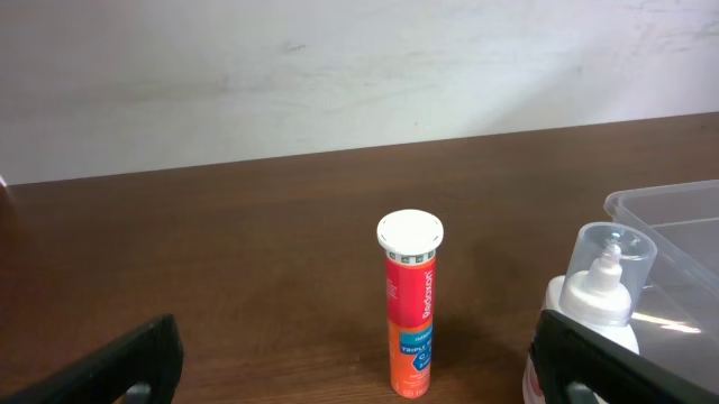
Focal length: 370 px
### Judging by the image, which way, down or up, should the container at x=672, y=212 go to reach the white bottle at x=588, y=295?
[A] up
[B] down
B

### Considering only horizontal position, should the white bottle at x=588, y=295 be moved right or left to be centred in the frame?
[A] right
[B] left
B

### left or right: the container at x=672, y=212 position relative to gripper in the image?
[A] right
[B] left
A

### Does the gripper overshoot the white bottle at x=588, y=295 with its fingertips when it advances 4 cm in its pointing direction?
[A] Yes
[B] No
B

